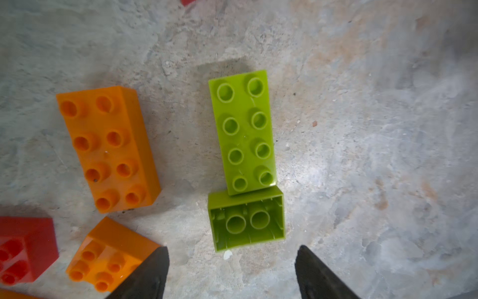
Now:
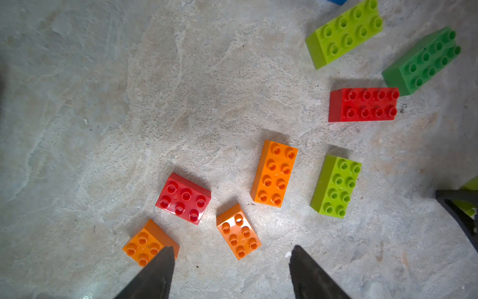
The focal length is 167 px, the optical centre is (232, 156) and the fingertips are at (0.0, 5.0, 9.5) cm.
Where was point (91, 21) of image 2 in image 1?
out of view
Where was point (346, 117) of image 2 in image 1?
out of view
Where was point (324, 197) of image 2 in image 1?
[223, 163]
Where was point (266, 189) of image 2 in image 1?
[100, 189]
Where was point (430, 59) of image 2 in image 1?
out of view
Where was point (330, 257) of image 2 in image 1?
[297, 233]
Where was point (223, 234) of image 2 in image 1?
[79, 280]
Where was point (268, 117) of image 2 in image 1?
[62, 51]
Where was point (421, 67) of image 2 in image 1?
out of view
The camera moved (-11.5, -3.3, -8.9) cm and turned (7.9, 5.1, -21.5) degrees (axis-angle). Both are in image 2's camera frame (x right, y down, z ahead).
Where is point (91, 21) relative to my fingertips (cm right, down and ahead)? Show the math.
Match in image 1: out of view, so can't triangulate
Estimated depth ≈ 15.0 cm
Right of the camera ≈ -12.6 cm
Down from the camera ≈ -11.4 cm
From the fingertips = (right, down, depth) - fingertips = (-12.6, -11.4, 15.0) - (0.0, 5.0, 9.5) = (-12.6, -16.4, 5.5) cm
Between the fingers? no
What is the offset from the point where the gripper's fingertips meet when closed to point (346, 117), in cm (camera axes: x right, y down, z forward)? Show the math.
Match in image 1: out of view, so can't triangulate
Estimated depth ≈ 16.8 cm
Right of the camera ≈ 11.5 cm
Down from the camera ≈ -3.7 cm
From the fingertips = (right, down, depth) - fingertips = (11.5, -3.7, 16.8) - (0.0, 5.0, 9.5) = (11.5, -8.7, 7.3) cm
Between the fingers? no
